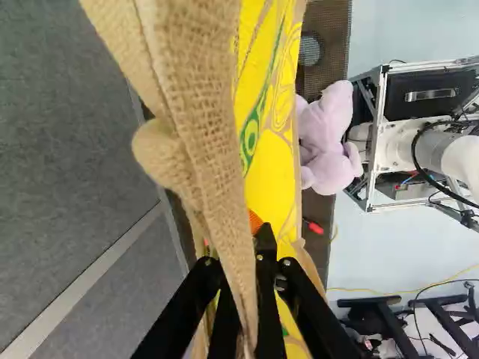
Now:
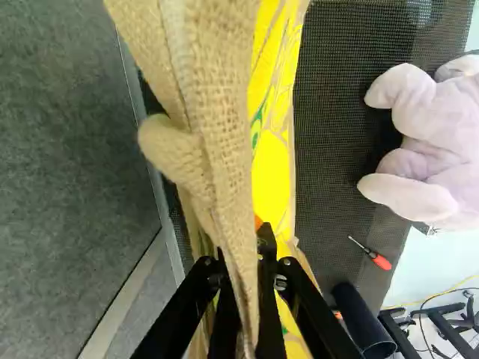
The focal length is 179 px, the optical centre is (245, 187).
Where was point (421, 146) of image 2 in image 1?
[303, 143]
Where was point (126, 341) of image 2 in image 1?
[135, 254]
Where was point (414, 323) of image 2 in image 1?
[413, 312]
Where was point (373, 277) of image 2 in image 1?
[313, 241]
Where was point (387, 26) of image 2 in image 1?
hidden
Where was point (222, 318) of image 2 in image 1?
on the gripper
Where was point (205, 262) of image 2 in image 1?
on the gripper
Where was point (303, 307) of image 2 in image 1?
on the gripper
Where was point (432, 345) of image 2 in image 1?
[430, 335]
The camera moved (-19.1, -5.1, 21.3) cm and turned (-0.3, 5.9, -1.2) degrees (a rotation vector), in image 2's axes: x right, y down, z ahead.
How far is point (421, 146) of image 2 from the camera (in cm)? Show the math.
In image 1: (303, 143)
Lens distortion: too large to triangulate
Depth by eye ≈ 30.1 cm
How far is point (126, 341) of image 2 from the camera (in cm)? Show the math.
In image 1: (135, 254)
Lens distortion: too large to triangulate
Depth by eye ≈ 26.7 cm
